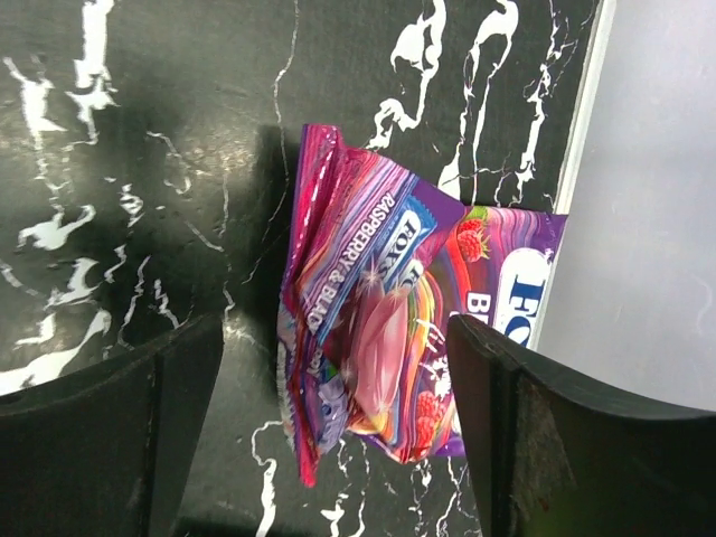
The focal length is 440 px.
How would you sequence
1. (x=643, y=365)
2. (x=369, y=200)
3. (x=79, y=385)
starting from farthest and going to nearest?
1. (x=643, y=365)
2. (x=369, y=200)
3. (x=79, y=385)

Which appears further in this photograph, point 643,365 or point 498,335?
point 643,365

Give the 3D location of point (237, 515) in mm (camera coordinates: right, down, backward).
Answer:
(-56, 112, -202)

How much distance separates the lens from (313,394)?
0.159 m

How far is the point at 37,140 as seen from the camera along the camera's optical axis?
0.135 metres

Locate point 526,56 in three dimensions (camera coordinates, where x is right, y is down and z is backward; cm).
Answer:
(8.0, -10.3, -20.7)

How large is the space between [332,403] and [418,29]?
15.3cm

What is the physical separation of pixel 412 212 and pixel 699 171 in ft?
0.581

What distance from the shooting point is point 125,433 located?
0.082m

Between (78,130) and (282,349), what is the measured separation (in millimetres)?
99

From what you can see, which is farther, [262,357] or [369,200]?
[262,357]

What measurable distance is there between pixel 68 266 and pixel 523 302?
18.2 cm

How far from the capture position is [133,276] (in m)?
0.157

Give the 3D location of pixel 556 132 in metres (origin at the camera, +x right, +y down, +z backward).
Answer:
(0.103, -0.073, -0.227)

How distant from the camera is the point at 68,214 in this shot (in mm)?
144

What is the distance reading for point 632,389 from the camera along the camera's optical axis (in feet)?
0.833

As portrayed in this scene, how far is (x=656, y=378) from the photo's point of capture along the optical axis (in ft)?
0.798

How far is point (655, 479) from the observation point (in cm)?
5.5

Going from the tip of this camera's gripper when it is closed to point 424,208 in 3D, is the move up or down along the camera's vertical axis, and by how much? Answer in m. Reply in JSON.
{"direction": "up", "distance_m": 0.040}

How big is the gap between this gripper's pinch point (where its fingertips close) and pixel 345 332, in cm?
0.5

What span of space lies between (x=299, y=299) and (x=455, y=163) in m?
0.106

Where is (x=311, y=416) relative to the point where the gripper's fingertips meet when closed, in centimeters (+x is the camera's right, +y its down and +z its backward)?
(-0.9, 3.6, -1.1)

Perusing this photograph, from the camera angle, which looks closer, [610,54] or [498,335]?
[498,335]

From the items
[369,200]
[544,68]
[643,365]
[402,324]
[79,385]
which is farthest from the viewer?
[643,365]

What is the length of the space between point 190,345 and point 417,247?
0.087 meters

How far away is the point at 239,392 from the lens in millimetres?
187

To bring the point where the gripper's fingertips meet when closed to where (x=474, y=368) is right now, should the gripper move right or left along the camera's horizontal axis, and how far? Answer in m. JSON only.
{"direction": "right", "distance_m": 0.039}
